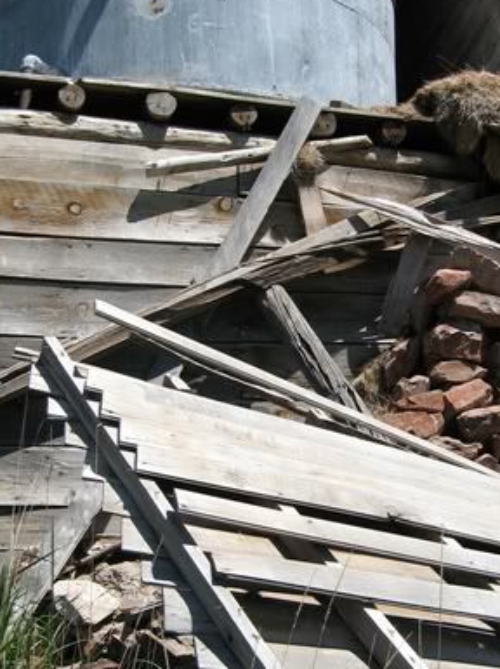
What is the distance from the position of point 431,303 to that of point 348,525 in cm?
299

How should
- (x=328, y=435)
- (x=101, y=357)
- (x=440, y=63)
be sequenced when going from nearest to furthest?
(x=328, y=435) → (x=101, y=357) → (x=440, y=63)

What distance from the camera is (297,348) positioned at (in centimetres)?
656

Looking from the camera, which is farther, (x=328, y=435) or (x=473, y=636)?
(x=328, y=435)

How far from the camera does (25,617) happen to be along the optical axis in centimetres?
400

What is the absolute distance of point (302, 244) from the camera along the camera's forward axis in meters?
6.71

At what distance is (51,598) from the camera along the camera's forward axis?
199 inches

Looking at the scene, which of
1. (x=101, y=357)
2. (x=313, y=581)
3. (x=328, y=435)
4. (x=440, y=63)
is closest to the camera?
(x=313, y=581)

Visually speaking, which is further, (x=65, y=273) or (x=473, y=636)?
(x=65, y=273)

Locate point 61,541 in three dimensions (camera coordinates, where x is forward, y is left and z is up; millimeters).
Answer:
(5847, 914, -1001)

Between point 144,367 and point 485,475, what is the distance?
2.04 metres

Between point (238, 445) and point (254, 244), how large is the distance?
2817mm

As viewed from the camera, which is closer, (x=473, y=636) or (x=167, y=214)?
(x=473, y=636)

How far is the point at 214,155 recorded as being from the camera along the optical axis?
6792 millimetres

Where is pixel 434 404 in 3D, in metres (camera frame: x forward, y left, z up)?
(6.52, -1.01, -0.38)

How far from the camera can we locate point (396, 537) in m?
3.96

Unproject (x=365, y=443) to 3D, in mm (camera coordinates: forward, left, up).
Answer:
(4711, -455, -429)

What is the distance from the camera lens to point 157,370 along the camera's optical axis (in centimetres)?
627

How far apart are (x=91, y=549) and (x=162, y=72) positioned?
117 inches

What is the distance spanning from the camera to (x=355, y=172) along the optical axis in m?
7.24

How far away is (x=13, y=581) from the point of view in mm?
3988

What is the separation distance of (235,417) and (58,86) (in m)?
3.08

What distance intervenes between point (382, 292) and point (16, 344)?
2.22m
